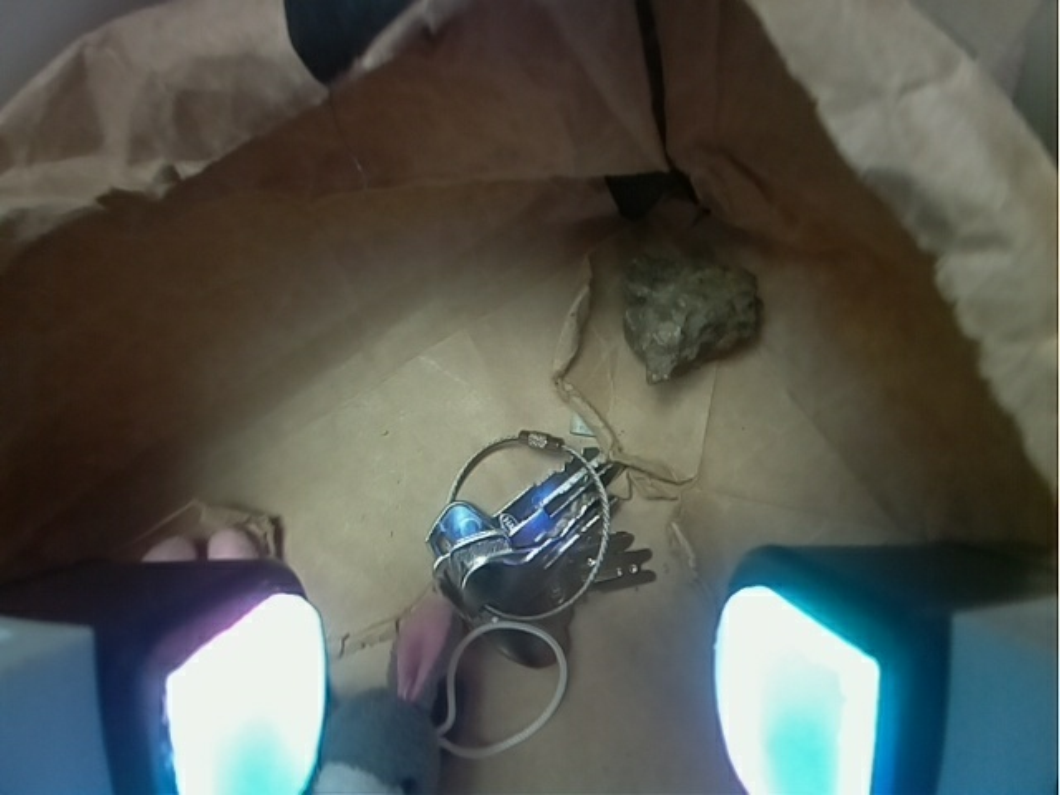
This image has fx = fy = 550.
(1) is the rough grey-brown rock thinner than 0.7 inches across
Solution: no
